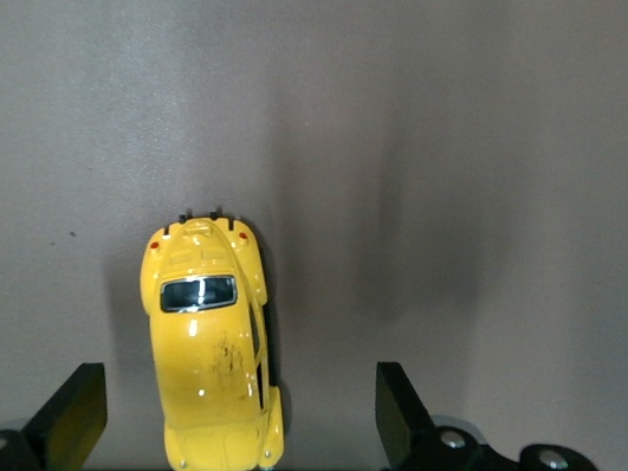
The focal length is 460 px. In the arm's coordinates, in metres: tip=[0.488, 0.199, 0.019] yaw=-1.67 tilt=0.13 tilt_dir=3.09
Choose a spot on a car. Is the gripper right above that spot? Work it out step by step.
Car: at (205, 335)
Spot straight below the gripper: (242, 371)
Error right in the image ≈ -0.010 m
Error up in the image ≈ 0.024 m
Image right, in the arm's axes = (cos(yaw), sin(yaw)) = (cos(-1.67), sin(-1.67)) = (-0.099, -0.995)
Image up, in the arm's axes = (-sin(yaw), cos(yaw)) = (0.995, -0.099)
Move = error right × image right + error up × image up = -0.010 × (-0.099, -0.995) + 0.024 × (0.995, -0.099) = (0.025, 0.008) m
Target = tip + move = (0.488, 0.199) + (0.025, 0.008) = (0.513, 0.207) m
Length of the move = √(0.025² + 0.008²) = 0.026 m
Lined up (within 0.02 m)? 0.026 ≥ 0.02, so no
